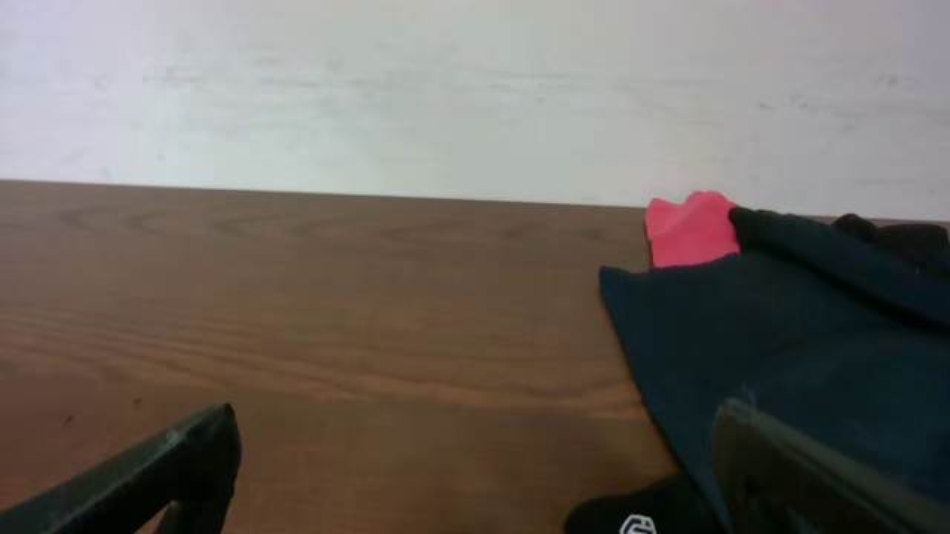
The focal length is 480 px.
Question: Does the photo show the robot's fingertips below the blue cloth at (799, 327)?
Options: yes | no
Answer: yes

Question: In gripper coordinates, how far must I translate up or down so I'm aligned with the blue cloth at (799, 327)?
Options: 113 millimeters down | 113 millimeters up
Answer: 113 millimeters down

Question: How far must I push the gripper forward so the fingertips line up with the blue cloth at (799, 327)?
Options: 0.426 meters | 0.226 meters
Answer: 0.226 meters

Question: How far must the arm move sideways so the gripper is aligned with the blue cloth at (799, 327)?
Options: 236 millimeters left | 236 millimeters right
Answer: 236 millimeters right

